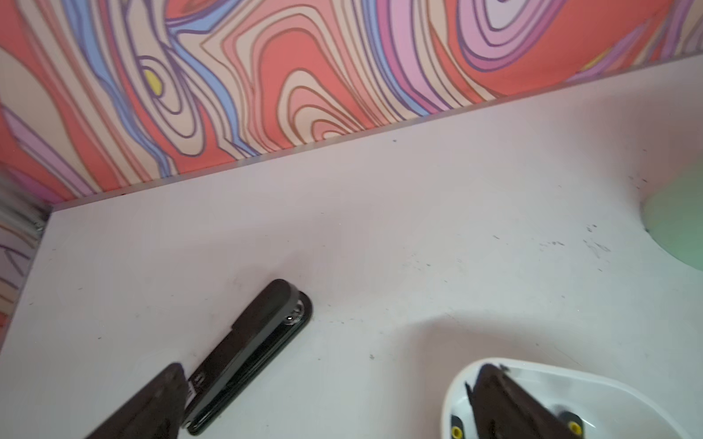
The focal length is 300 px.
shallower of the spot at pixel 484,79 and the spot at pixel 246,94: The spot at pixel 246,94
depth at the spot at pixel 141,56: 333 mm
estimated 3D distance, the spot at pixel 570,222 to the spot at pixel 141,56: 551 mm
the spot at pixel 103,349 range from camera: 316 mm
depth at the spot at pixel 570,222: 385 mm
